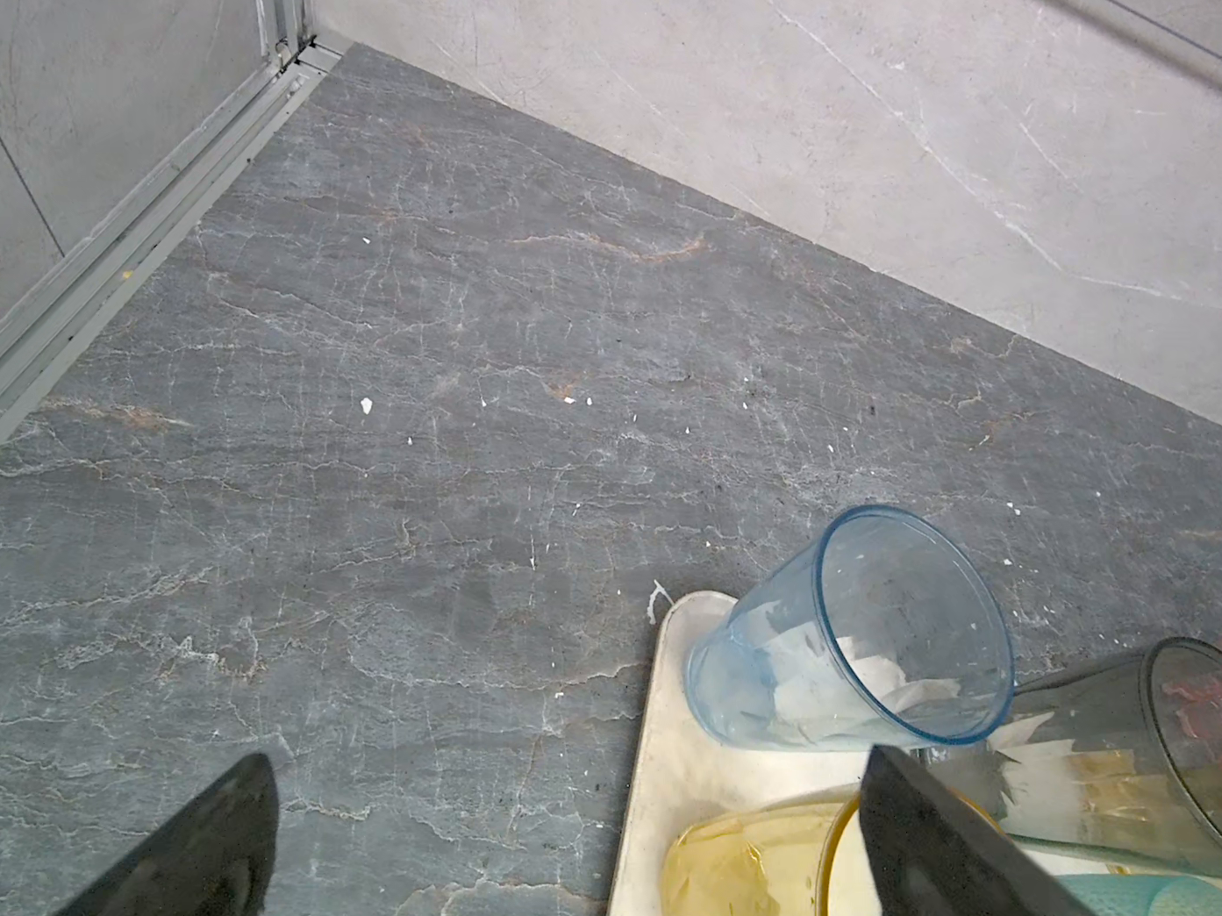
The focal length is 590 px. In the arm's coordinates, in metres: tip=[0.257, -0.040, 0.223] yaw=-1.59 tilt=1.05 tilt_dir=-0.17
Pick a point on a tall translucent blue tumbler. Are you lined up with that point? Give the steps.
Tall translucent blue tumbler: pixel (920, 648)
Spot straight below the gripper: (442, 837)
Offset right in the picture ≈ 0.188 m
Offset up in the picture ≈ 0.063 m
Picture right, in the arm's axes = (cos(yaw), sin(yaw)) = (cos(-1.59), sin(-1.59)) = (-0.019, -1.000)
Picture up, in the arm's axes = (-sin(yaw), cos(yaw)) = (1.000, -0.019)
Move = offset right × picture right + offset up × picture up = 0.188 × (-0.019, -1.000) + 0.063 × (1.000, -0.019) = (0.059, -0.189) m
Target = tip + move = (0.257, -0.040) + (0.059, -0.189) = (0.316, -0.229) m
Distance to move = √(0.059² + (-0.189)²) = 0.198 m
Lined up (within 0.02 m)? 0.198 ≥ 0.02, so no
